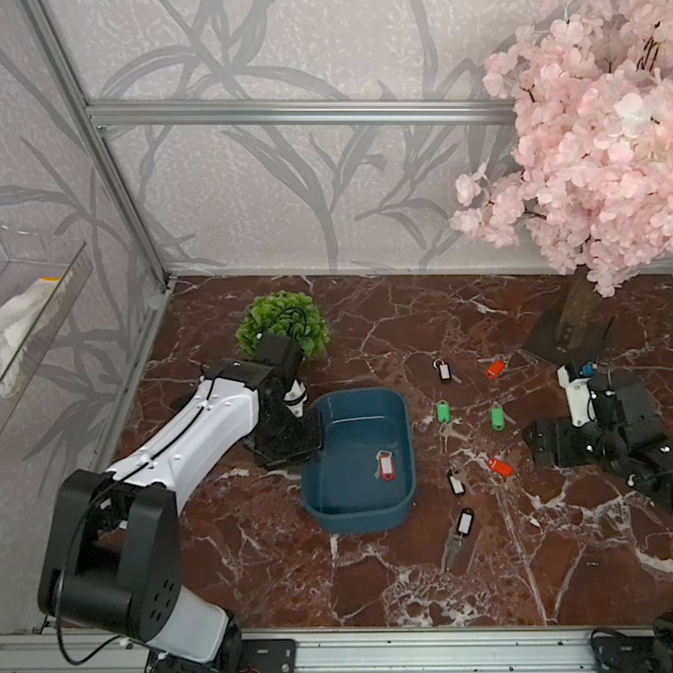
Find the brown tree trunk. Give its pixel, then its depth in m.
(570, 333), 1.054 m
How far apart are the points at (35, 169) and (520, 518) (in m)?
0.94
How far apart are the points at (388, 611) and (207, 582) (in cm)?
27.2
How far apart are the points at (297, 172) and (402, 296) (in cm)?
33.4
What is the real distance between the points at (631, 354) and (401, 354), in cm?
45.6
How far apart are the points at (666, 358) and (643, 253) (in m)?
0.41
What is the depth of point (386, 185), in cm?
110.5
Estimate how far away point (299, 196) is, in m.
1.12
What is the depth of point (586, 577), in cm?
83.2
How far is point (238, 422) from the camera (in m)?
0.59
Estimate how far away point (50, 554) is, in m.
0.45
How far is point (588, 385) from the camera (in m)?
0.69
